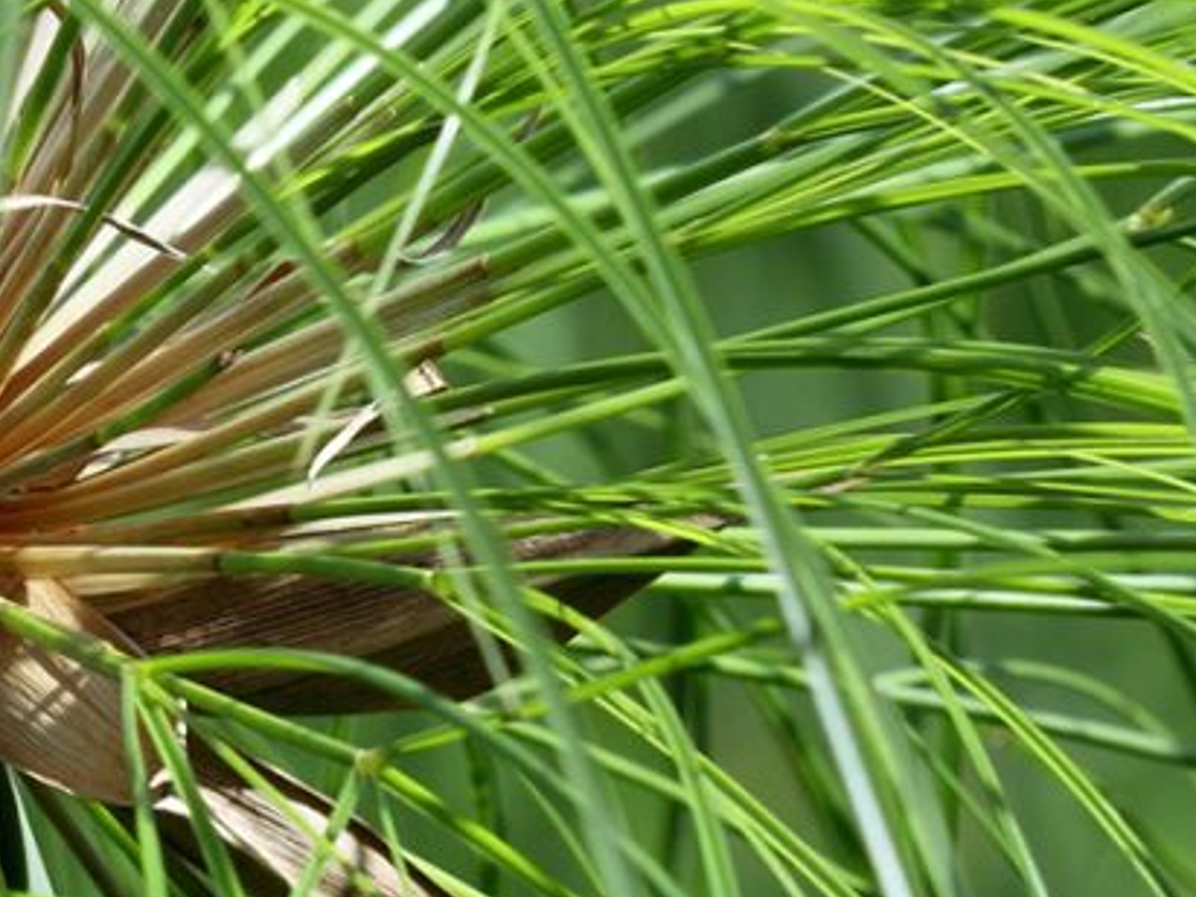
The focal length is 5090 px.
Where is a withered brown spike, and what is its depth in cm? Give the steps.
Location: (379, 621)
Opposite edges: (141, 650), (720, 525)
Apparent span = √((720 - 141)² + (650 - 525)²) = 592 px
Physical span ≈ 5.6 cm
Depth = focal length · physical span / apparent span = 5090 · 5.6 / 592 = 48.1 cm
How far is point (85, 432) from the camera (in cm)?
49.2
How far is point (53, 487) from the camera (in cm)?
50.6
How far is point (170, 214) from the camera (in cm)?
51.6
